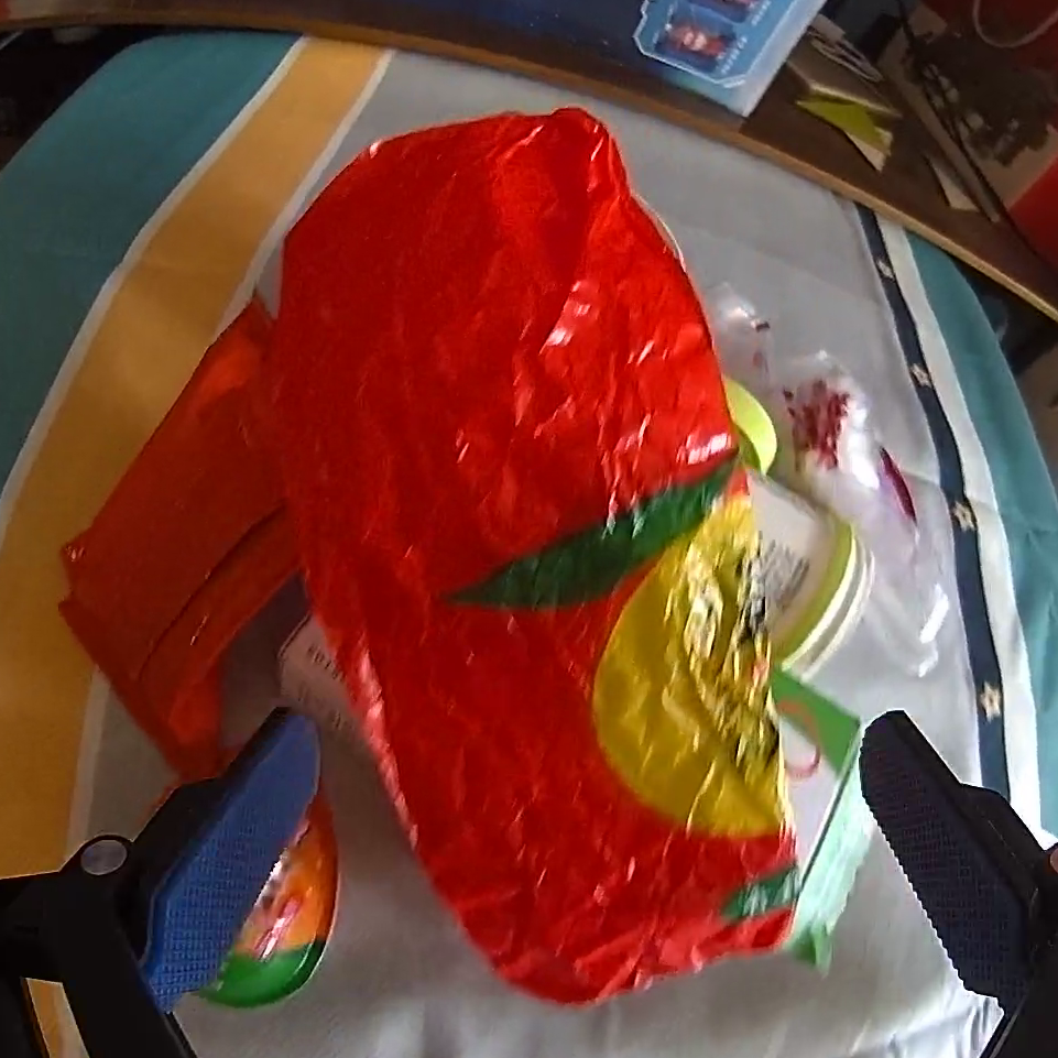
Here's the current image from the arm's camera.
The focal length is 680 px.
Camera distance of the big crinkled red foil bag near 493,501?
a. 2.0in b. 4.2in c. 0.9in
b
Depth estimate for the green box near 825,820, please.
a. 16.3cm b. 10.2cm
a
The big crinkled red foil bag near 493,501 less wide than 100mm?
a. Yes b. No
a
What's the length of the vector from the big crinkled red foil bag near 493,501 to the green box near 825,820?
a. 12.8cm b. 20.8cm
a
